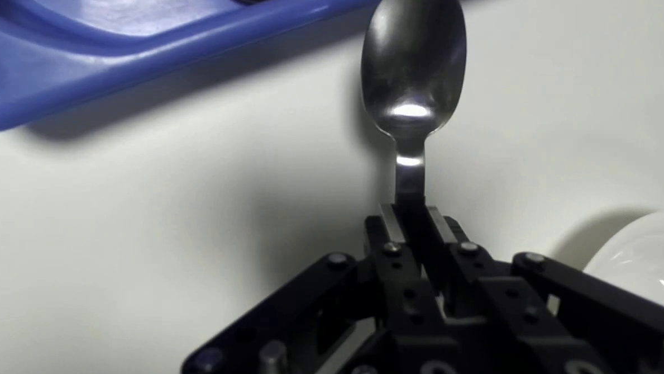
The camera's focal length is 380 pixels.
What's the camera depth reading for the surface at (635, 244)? ~266 mm.
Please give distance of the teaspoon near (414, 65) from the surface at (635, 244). ~229 mm.
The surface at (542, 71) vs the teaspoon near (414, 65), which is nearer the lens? The teaspoon near (414, 65).
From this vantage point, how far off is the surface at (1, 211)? ~165 mm.
